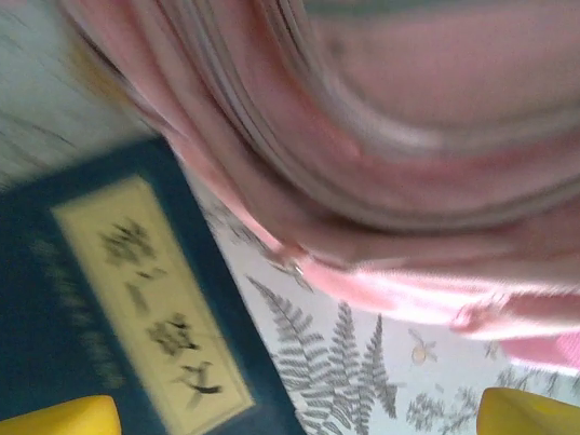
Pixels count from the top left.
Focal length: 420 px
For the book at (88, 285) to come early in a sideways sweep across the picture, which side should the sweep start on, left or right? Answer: left
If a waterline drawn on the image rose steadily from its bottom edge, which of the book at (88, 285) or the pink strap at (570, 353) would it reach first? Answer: the pink strap
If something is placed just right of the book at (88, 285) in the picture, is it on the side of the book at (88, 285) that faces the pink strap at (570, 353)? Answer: yes
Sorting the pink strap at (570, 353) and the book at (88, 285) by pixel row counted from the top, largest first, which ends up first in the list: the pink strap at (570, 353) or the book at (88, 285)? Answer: the pink strap
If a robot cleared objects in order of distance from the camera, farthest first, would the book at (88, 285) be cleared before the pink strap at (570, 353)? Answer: no
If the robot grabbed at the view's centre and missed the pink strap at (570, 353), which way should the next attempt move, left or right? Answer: right
